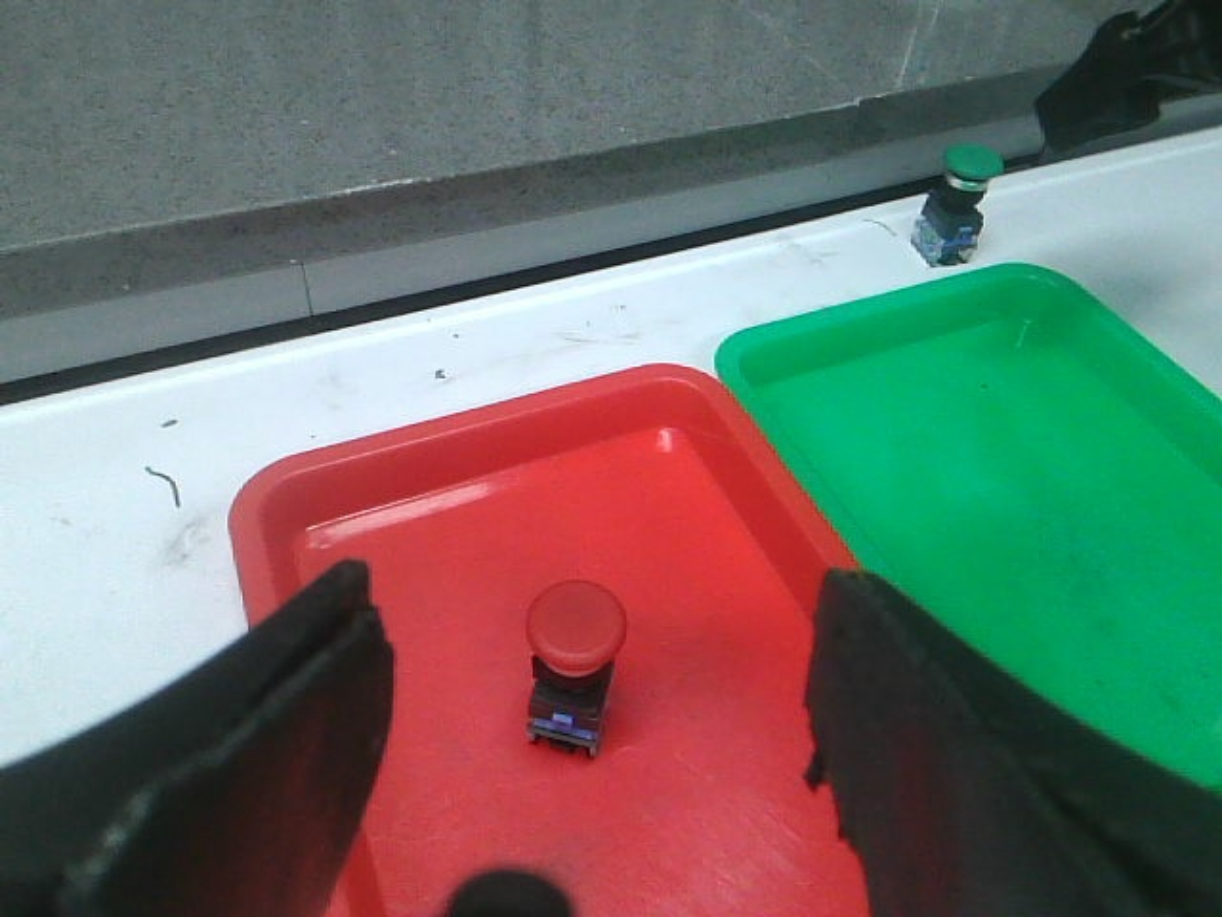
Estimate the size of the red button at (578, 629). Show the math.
Real size ~ 3.6 cm
Endpoints: (527, 629), (625, 629)
Size in the image = 625 - 527 = 98 px
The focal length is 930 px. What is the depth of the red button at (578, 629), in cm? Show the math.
Depth = focal length * real size / size in the image = 930 * 3.6 / 98 = 34.2 cm
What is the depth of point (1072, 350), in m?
0.597
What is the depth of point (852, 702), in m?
0.102
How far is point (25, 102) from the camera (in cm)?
54.7
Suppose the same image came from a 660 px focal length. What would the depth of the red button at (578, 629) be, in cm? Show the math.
Depth = focal length * real size / size in the image = 660 * 3.6 / 98 = 24.2 cm
